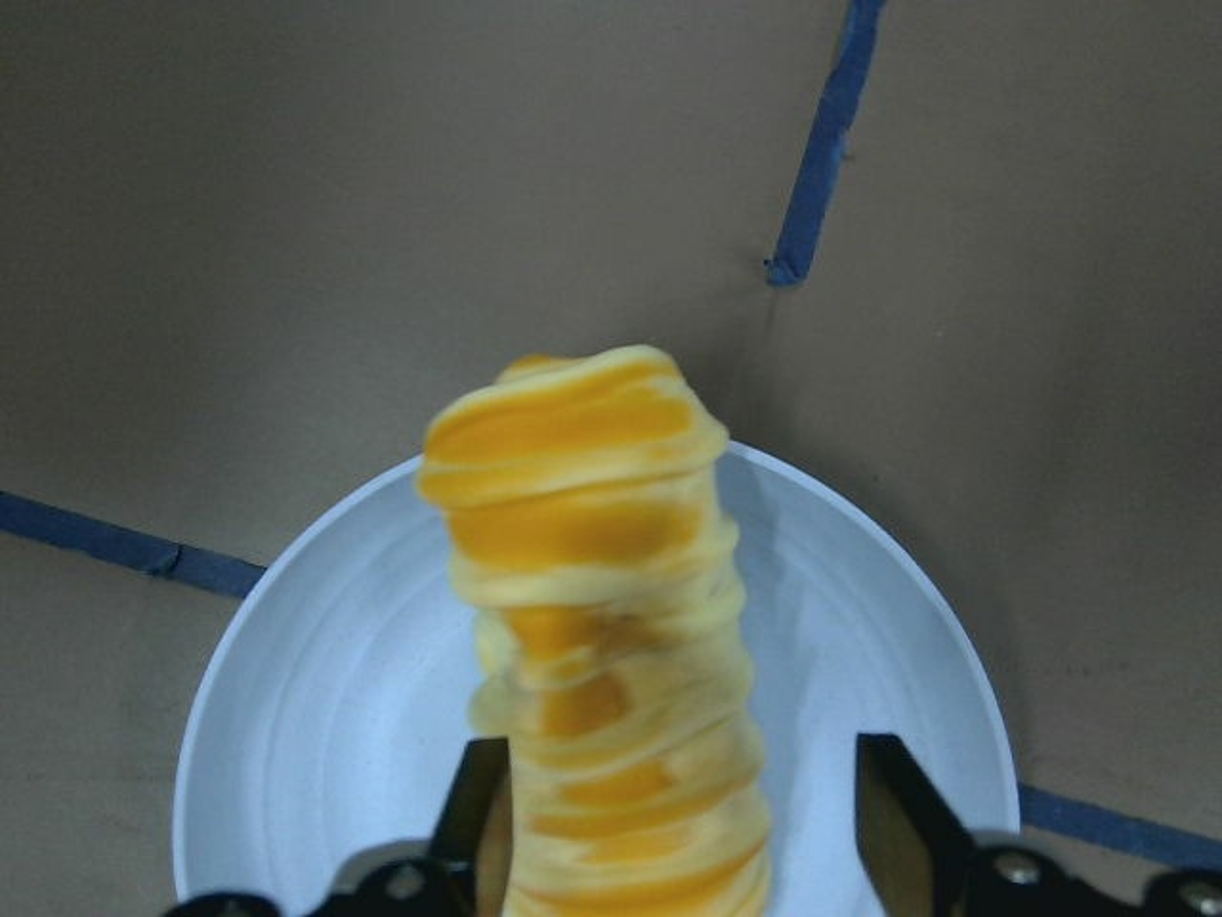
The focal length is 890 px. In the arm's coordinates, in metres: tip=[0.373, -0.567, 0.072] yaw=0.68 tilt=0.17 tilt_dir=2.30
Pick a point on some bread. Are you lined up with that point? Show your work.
Bread: at (602, 629)
Going straight down, the gripper lands at: (676, 756)
Offset right in the image ≈ -0.014 m
Offset up in the image ≈ 0.024 m
Image right, in the arm's axes = (cos(yaw), sin(yaw)) = (cos(0.68), sin(0.68)) = (0.778, 0.629)
Image up, in the arm's axes = (-sin(yaw), cos(yaw)) = (-0.629, 0.778)
Move = offset right × image right + offset up × image up = -0.014 × (0.778, 0.629) + 0.024 × (-0.629, 0.778) = (-0.026, 0.010) m
Target = tip + move = (0.373, -0.567) + (-0.026, 0.010) = (0.347, -0.557) m
Distance to move = √((-0.026)² + 0.010²) = 0.028 m
Lined up (within 0.02 m)? 0.028 ≥ 0.02, so no
